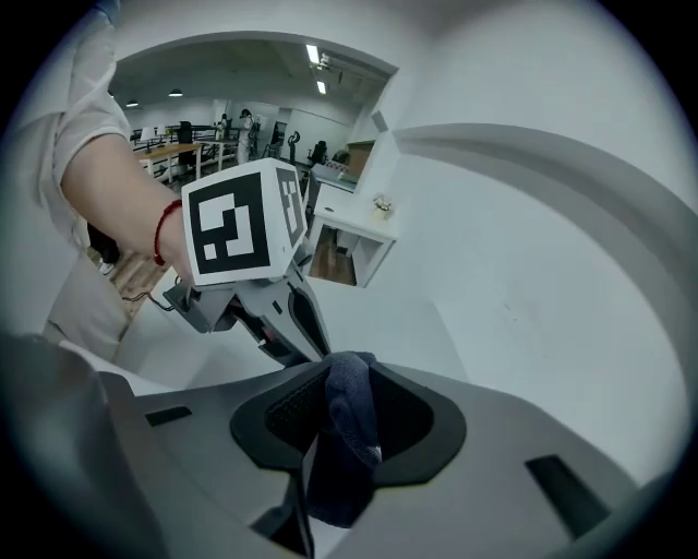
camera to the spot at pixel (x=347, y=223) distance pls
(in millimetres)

That's 1010mm.

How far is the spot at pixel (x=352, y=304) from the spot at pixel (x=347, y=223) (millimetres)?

It's about 657mm.

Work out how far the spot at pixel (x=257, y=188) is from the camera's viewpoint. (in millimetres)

Depth: 77mm.

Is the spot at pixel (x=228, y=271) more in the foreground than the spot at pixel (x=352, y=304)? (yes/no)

yes

